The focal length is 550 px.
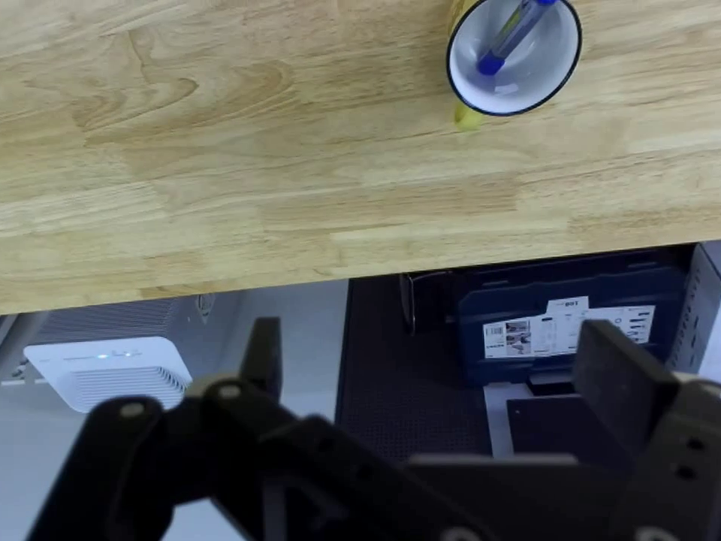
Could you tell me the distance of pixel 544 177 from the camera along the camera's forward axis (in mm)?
582

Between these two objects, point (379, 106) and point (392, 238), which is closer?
point (379, 106)

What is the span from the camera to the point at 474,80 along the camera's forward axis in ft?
1.567

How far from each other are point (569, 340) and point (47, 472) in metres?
1.252

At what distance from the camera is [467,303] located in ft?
3.226

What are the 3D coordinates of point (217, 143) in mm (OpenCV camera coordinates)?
(-150, -133, 569)

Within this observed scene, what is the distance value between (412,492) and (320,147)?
0.518 metres

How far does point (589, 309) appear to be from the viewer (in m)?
0.988

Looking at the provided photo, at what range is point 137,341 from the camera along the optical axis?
1.077 m

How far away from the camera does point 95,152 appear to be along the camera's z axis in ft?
1.905

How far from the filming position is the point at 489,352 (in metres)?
1.069

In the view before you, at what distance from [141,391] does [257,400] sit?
1206 mm

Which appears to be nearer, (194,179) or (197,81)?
(197,81)

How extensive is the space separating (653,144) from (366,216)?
0.962 feet

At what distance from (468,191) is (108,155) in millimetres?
390

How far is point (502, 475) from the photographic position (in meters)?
0.095

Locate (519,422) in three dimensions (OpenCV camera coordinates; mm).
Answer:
(290, 280, 1029)

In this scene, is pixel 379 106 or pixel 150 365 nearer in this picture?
pixel 379 106

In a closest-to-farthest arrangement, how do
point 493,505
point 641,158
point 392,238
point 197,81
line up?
point 493,505
point 197,81
point 641,158
point 392,238

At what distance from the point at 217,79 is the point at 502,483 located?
51.2 centimetres

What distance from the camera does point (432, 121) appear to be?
54.5 centimetres

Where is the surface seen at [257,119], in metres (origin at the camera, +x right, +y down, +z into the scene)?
(-0.104, -0.153, 0.550)

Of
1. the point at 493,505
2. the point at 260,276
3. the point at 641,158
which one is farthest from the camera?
the point at 260,276
